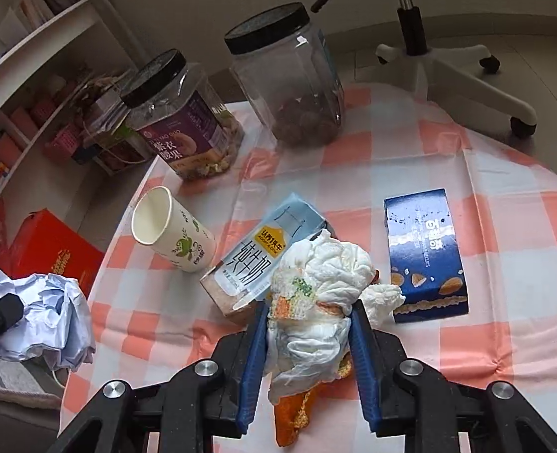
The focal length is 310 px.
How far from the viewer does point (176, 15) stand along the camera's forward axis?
992 mm

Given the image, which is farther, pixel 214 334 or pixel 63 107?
pixel 63 107

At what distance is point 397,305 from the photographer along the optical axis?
0.190m

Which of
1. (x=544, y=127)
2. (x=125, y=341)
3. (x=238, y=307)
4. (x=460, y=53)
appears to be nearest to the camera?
(x=238, y=307)

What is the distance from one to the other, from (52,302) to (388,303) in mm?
232

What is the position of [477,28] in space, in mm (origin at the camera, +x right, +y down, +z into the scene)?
(727, -769, 802)

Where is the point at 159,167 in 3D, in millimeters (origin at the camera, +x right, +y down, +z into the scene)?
(-215, -107, 520)

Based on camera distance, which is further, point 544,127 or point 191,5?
point 191,5

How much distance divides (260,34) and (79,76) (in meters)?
1.303

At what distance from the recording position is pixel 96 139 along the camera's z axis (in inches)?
42.14

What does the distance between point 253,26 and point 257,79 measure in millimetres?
61

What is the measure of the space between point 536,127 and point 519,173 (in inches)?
20.33

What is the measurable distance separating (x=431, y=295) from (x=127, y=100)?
38.0cm

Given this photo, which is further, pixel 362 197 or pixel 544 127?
pixel 544 127

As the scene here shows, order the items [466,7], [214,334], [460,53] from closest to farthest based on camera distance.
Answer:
[214,334]
[460,53]
[466,7]

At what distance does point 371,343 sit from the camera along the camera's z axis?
8.7 cm

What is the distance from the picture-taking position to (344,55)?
1044mm

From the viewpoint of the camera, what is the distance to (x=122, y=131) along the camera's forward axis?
109.3cm

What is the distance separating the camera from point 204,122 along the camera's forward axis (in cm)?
36.3

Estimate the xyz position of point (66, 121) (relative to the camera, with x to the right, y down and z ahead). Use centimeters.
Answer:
(-95.8, -46.6, 107.8)

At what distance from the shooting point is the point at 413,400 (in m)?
0.065

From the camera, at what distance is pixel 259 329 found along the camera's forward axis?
10.1 cm

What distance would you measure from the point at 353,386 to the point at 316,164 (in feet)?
0.773
